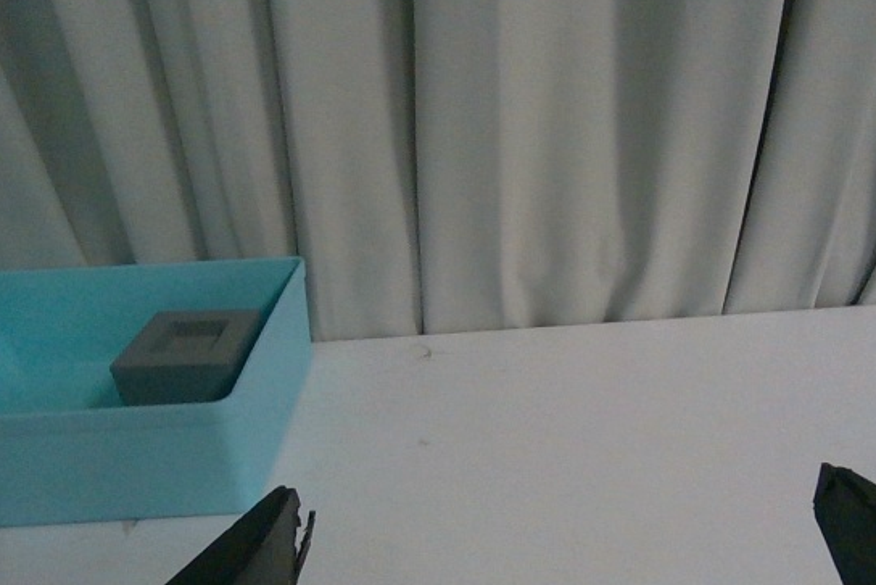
How far does the blue box at pixel x=184, y=461 sit from the gripper fingertips (centimetres)? 39.2 cm
